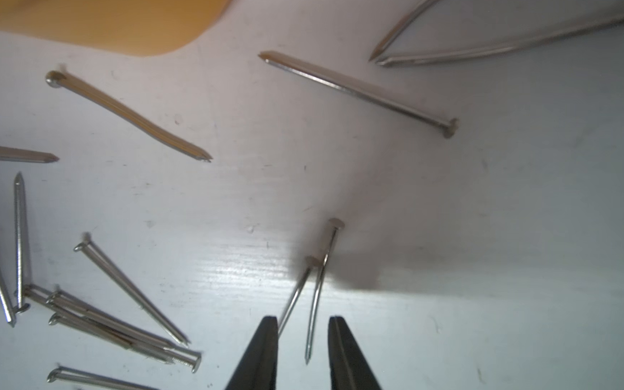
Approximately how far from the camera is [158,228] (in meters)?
0.116

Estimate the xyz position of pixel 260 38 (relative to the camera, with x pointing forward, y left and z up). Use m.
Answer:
(0.091, 0.020, 0.056)

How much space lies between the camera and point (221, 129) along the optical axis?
3.98 inches

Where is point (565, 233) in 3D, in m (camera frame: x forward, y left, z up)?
(0.099, -0.098, -0.014)

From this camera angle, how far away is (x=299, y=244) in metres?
0.111

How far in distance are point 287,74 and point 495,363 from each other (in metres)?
0.152

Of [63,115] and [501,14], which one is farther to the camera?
[63,115]

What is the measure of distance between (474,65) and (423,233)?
0.200 ft

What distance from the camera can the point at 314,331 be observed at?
0.122 metres

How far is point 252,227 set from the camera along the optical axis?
0.111m

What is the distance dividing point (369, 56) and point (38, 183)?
0.168 meters

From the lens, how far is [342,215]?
0.346 ft

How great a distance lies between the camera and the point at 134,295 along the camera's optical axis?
127mm

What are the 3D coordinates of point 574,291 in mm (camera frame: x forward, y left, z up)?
(104, -107, -37)

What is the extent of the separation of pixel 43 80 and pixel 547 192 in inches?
8.52

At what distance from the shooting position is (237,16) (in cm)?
8.9

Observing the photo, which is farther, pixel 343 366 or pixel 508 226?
pixel 508 226

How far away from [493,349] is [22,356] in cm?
27.7

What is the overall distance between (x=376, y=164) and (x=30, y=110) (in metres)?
0.161

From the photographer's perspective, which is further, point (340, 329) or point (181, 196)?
point (181, 196)

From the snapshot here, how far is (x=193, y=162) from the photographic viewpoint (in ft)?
0.348
